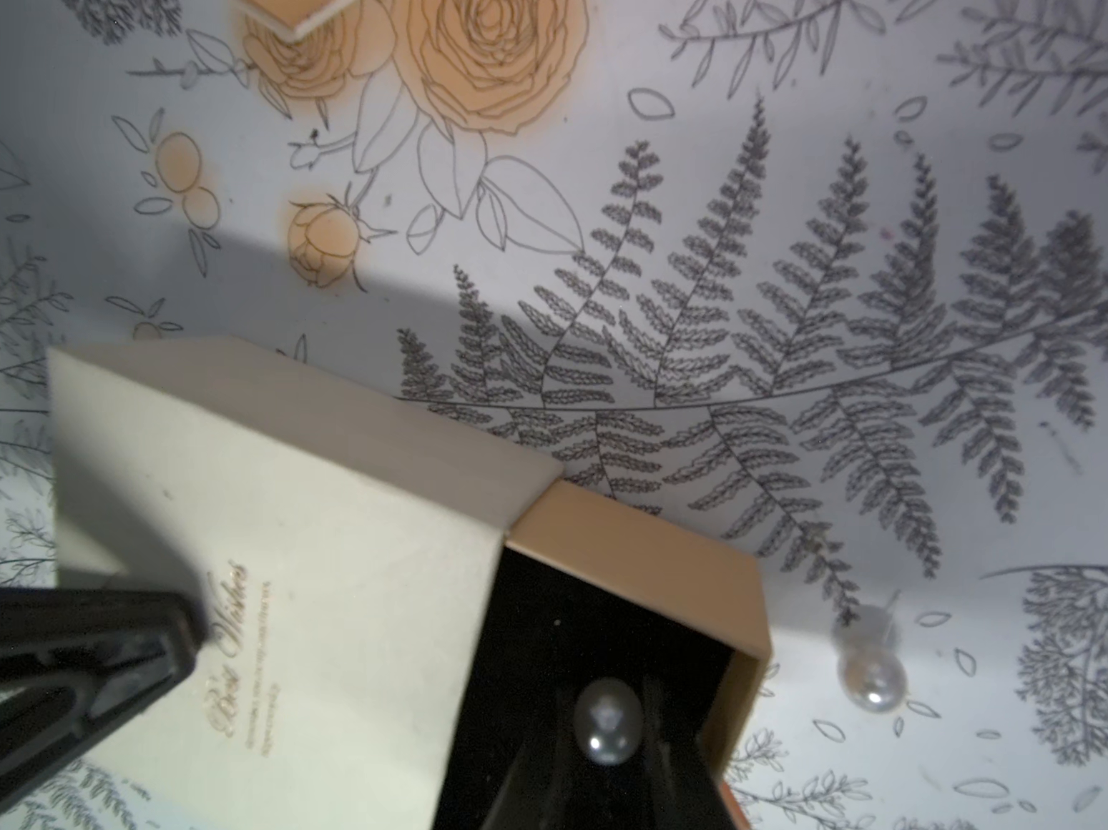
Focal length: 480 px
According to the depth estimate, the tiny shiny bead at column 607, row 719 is 3 inches from the camera.
